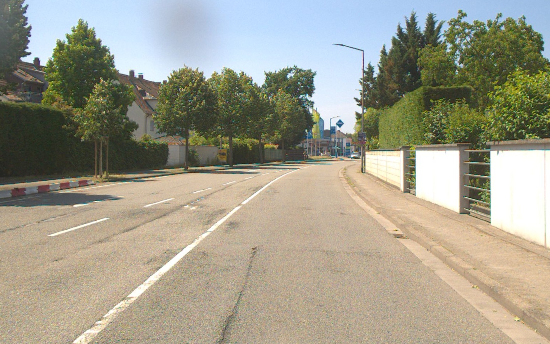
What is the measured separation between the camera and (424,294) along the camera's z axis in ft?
21.9

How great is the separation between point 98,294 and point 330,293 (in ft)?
8.19

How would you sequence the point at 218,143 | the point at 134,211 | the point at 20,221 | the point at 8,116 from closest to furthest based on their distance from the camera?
the point at 20,221 → the point at 134,211 → the point at 8,116 → the point at 218,143

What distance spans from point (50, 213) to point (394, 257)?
9501 mm

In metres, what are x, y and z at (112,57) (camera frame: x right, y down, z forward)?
(-11.10, -7.47, 42.08)

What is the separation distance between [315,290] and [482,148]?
9.32 m

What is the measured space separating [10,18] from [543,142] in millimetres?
17617

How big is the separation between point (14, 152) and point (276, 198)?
17.2 metres

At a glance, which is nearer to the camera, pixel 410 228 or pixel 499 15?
pixel 410 228

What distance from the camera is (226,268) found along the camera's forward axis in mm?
8154

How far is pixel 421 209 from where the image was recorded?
15.4 meters

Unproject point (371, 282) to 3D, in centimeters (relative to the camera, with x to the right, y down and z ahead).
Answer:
(116, 125, 732)

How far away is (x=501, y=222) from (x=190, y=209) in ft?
26.6

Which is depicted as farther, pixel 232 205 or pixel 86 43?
pixel 86 43

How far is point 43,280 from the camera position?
7.31 meters

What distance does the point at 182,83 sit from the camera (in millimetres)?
44216

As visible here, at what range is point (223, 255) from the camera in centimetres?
895

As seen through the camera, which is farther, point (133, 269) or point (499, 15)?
point (499, 15)

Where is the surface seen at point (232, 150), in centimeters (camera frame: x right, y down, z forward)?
(-463, -227, 6766)

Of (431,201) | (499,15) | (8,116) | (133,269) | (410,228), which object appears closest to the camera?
(133,269)

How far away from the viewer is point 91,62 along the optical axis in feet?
131

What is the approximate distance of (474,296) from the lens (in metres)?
6.61

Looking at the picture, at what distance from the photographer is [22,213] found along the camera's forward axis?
50.1 feet
